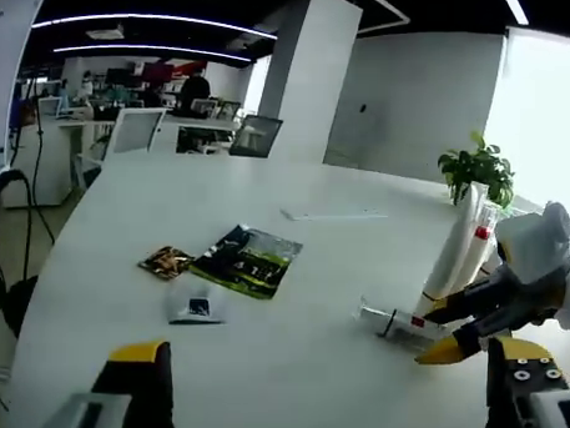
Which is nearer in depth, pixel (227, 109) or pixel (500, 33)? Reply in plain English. Pretty sure it's pixel (500, 33).
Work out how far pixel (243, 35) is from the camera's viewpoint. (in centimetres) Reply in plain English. The depth is 472 centimeters.
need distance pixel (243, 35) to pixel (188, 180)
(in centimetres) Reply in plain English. About 558 centimeters, straight-line.
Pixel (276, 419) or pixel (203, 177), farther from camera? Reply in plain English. Pixel (203, 177).
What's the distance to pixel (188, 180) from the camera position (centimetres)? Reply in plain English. It's roughly 65 centimeters from the lens.
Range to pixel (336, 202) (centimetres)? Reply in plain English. 69 centimeters.
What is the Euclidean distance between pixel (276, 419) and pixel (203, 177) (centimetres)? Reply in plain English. They're about 63 centimeters apart.
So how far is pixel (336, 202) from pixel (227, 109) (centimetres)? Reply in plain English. Estimated: 336 centimeters.
